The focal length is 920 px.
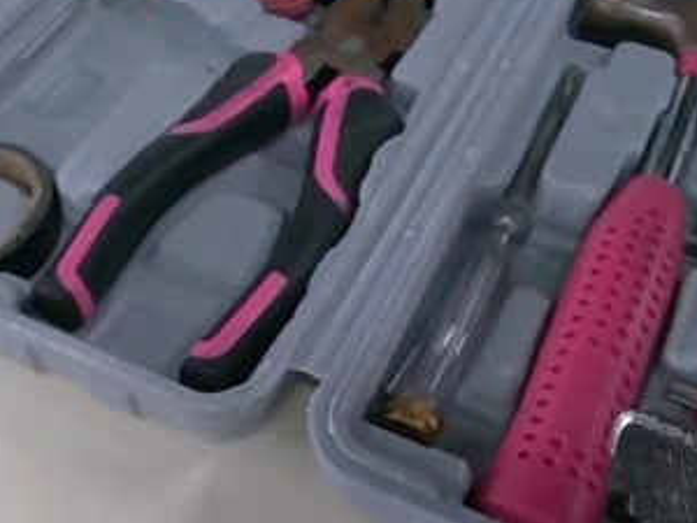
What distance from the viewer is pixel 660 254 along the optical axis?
8.84 inches

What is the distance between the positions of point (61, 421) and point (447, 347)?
8.7 centimetres

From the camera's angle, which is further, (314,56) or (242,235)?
(314,56)

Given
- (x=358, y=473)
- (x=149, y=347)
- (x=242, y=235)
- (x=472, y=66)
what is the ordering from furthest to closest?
(x=472, y=66) > (x=242, y=235) > (x=149, y=347) > (x=358, y=473)

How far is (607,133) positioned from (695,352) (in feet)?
0.223

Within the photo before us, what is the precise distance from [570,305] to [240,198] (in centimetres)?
8.3

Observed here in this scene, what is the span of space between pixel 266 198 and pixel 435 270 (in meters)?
0.048

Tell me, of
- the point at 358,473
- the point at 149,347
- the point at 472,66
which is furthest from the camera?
the point at 472,66

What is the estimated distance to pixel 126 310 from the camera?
0.678ft

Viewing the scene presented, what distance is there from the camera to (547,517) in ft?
0.580

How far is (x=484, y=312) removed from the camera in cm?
21.6

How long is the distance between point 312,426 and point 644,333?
0.260 feet

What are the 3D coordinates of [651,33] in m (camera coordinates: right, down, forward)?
(0.085, -0.064, 0.281)

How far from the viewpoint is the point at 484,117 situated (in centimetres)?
24.4

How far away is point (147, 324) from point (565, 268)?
0.101 metres

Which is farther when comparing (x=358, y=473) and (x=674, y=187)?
(x=674, y=187)

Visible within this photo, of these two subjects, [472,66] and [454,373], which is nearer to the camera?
[454,373]

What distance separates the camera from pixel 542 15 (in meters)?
0.274

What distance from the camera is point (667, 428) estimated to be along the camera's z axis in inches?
3.85

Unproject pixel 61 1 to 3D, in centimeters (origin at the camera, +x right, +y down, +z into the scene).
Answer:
(-8.4, -7.6, 26.8)

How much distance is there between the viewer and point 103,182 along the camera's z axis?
225mm

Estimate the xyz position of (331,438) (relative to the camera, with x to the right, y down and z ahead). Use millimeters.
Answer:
(-3, 35, 180)

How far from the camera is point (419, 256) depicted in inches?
8.35
